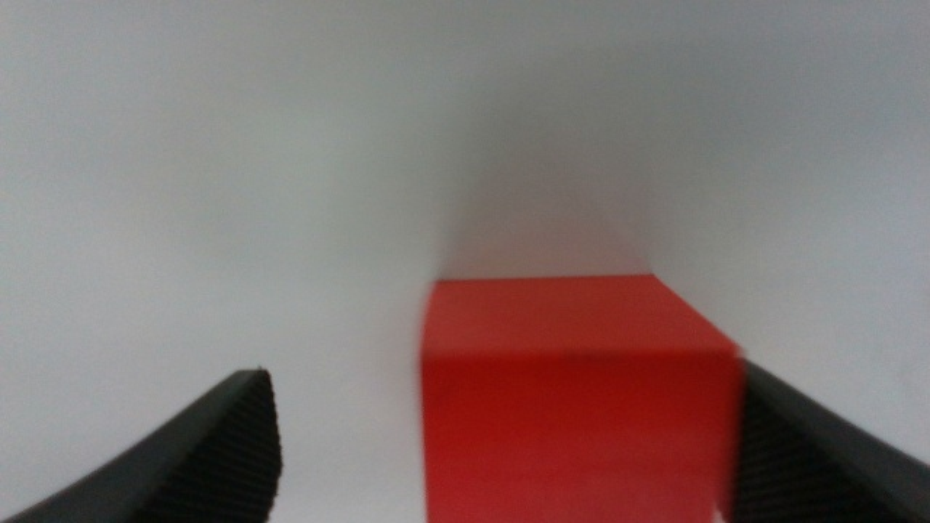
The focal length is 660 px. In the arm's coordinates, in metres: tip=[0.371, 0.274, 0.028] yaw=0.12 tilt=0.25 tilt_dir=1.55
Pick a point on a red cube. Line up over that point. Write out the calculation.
Red cube: at (583, 376)
Where the gripper would land: (495, 442)
Offset right in the picture ≈ 0.014 m
Offset up in the picture ≈ 0.014 m
Picture right, in the arm's axes = (cos(yaw), sin(yaw)) = (cos(0.12), sin(0.12)) = (0.993, 0.120)
Picture up, in the arm's axes = (-sin(yaw), cos(yaw)) = (-0.120, 0.993)
Move = offset right * picture right + offset up * picture up = 0.014 * (0.993, 0.120) + 0.014 * (-0.120, 0.993) = (0.012, 0.016) m
Target = tip + move = (0.371, 0.274) + (0.012, 0.016) = (0.383, 0.290) m
Distance to move = sqrt(0.012^2 + 0.016^2) = 0.02000 m
Lined up to begin with (within 0.02 m)? 0.02000 >= 0.02, so no
